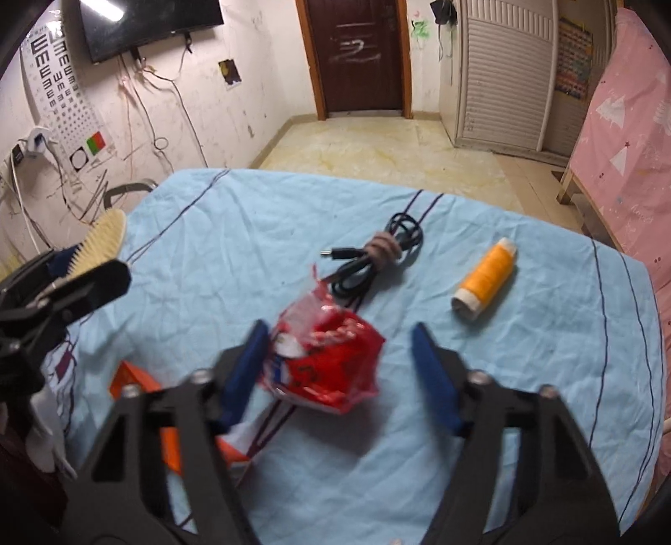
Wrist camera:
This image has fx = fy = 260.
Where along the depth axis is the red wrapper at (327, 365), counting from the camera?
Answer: approx. 4 in
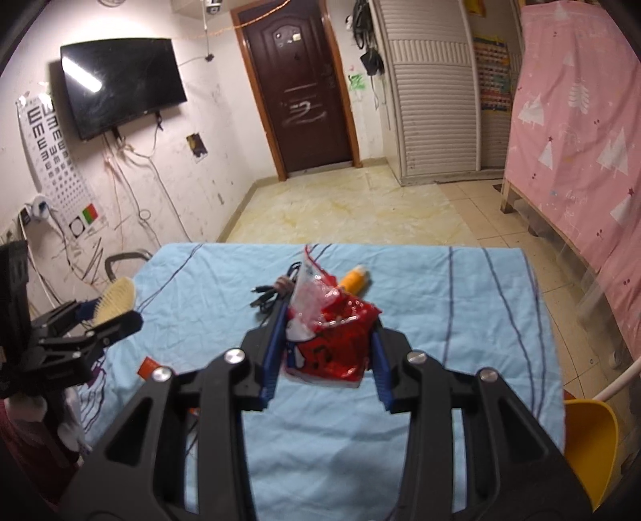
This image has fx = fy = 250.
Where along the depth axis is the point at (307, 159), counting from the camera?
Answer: approx. 99 in
